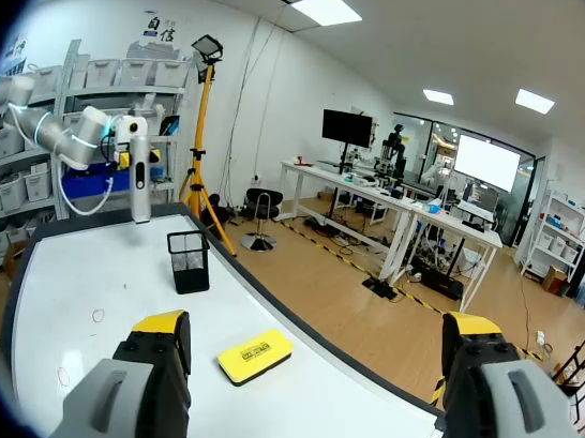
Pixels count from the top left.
> Say how far the holder at x=190, y=261 is from the spot at x=302, y=48. Answer in a sentence.
As the crow flies, the holder at x=190, y=261 to the spot at x=302, y=48 is 3.55 m.
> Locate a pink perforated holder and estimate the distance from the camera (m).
I can't tell, because I don't see any pink perforated holder.
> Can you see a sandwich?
no
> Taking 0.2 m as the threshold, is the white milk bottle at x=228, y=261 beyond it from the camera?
I don't see a white milk bottle.
